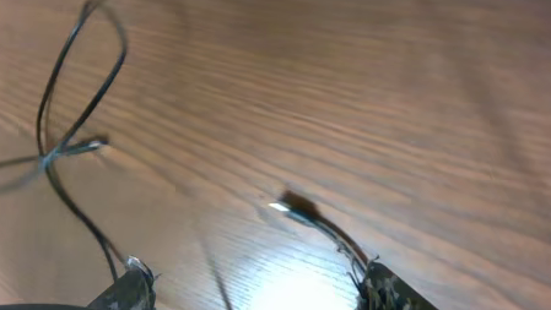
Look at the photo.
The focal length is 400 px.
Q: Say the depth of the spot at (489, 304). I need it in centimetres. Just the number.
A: 26.8
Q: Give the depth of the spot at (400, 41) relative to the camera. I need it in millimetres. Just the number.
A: 292
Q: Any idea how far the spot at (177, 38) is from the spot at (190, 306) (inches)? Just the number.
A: 9.6
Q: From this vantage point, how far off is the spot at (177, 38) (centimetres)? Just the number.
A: 35.9
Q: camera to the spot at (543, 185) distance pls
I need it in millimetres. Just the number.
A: 260
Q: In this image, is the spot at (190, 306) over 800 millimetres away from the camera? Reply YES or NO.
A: NO
